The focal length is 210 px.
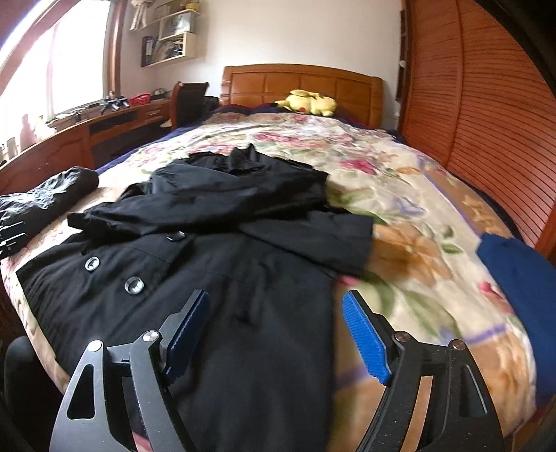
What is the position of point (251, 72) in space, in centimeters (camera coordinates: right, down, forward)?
(-20.8, -144.6, 147.4)

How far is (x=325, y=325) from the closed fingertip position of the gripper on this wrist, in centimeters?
7.3

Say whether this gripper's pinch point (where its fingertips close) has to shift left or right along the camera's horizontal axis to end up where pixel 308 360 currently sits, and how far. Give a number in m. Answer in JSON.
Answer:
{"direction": "right", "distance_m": 0.024}

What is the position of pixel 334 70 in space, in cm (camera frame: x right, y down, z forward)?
(50.8, -142.5, 137.2)

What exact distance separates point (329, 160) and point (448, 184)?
1.310 feet

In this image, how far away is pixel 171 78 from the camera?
5.207 ft

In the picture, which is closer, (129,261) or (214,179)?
(129,261)

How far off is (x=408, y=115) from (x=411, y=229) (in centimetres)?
136.5

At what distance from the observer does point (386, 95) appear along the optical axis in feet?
4.712

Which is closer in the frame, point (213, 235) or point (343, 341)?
point (343, 341)

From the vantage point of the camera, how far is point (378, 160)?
0.695m

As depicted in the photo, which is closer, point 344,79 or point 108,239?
point 108,239

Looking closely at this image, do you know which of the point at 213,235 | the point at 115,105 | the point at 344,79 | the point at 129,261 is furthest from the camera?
the point at 344,79

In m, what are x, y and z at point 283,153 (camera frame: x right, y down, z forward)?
(0.027, -0.277, 0.677)

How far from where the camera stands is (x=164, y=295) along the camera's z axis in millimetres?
192

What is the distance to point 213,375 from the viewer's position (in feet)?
0.416

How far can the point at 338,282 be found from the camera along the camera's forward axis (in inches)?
9.44

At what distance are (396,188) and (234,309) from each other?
51.4 cm

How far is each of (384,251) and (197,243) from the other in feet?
0.873

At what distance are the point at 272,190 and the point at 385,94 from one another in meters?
1.915

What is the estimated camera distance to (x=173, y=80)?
1.601 metres

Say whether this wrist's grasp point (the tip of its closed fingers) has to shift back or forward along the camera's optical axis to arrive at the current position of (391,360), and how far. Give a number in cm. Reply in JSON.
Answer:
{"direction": "back", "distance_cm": 7.0}

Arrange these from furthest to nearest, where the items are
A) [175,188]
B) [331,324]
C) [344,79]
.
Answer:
[344,79], [175,188], [331,324]

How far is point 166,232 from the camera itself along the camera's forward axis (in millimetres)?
281

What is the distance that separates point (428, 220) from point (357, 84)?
166.9cm

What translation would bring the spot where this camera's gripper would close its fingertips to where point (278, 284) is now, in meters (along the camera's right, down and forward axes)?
(0.002, 0.013, 0.094)

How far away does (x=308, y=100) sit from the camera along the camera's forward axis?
1.375 meters
